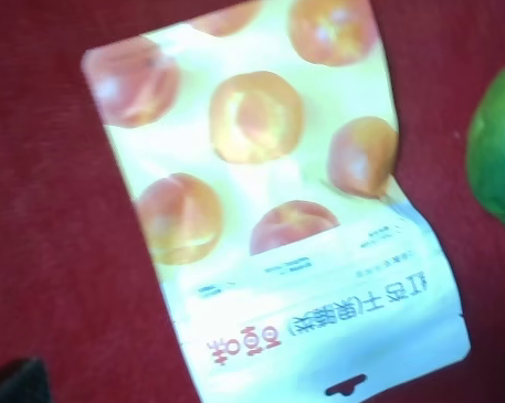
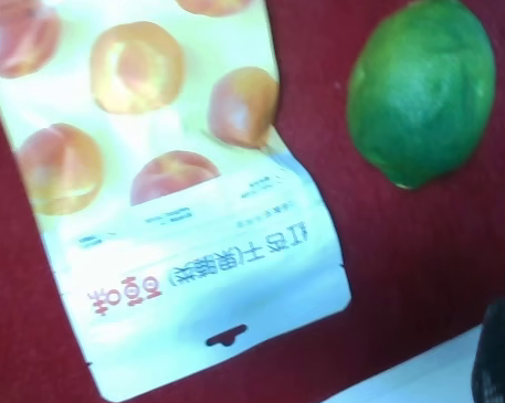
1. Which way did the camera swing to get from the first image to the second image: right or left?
right
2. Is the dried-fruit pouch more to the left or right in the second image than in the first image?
left
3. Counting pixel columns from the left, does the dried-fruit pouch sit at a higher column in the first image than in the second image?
yes
